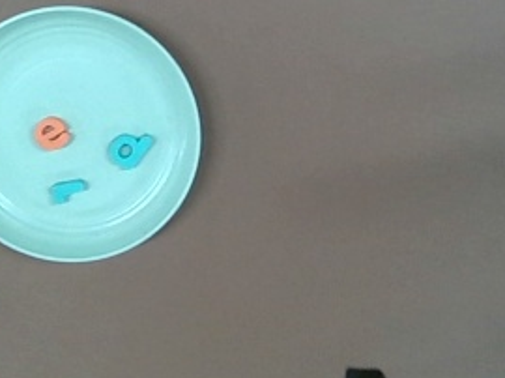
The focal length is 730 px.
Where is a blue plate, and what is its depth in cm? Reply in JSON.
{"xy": [66, 122], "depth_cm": 56.7}
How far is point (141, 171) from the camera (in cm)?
57.5
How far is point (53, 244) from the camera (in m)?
0.575
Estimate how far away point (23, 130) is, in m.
0.567
